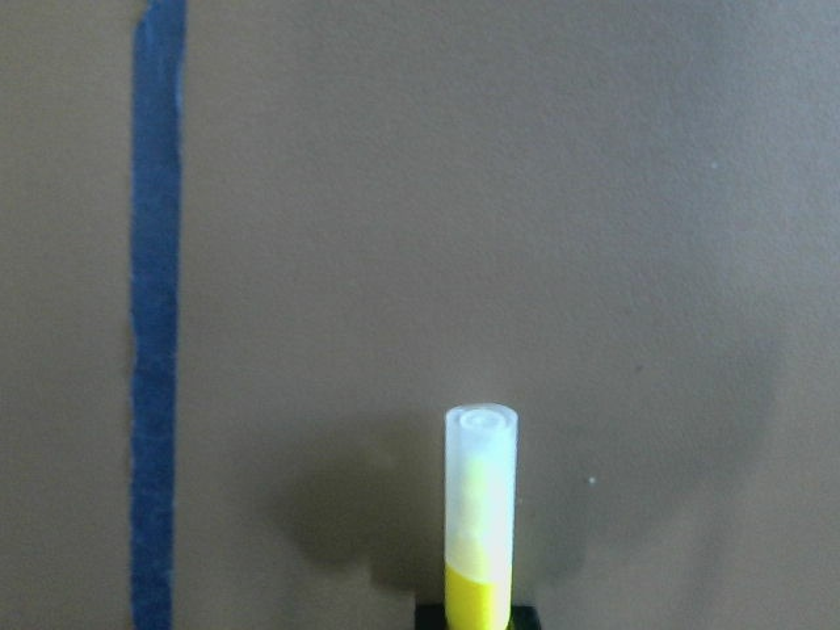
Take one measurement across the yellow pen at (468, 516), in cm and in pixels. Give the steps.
Real size ≈ 1.5 cm
Edges: (445, 515), (512, 518)
Apparent size = √((512 − 445)² + (518 − 515)²) = 67 px
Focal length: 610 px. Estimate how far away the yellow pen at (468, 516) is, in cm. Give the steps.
Depth = focal length × real size / apparent size = 610 × 1.5 / 67 = 13.7 cm
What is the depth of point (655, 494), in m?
0.150
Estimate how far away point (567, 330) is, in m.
0.138
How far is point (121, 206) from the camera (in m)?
0.126
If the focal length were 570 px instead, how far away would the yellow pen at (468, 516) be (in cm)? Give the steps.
Depth = focal length × real size / apparent size = 570 × 1.5 / 67 = 12.8 cm
